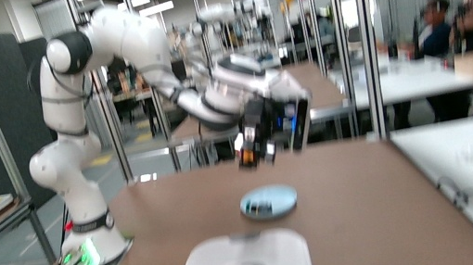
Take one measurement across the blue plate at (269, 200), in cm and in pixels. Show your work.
True size ≈ 18.5 cm
Opposite edges: (240, 202), (296, 202)
Size in the image = 296 - 240 = 56 px
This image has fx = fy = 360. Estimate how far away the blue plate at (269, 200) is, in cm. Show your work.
Depth = focal length * true size / size in the image = 360 * 18.5 / 56 = 118.9 cm
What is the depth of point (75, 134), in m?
0.981
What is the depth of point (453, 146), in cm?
122.6
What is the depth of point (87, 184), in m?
1.053
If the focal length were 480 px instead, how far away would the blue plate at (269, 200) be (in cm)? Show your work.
Depth = focal length * true size / size in the image = 480 * 18.5 / 56 = 158.6 cm
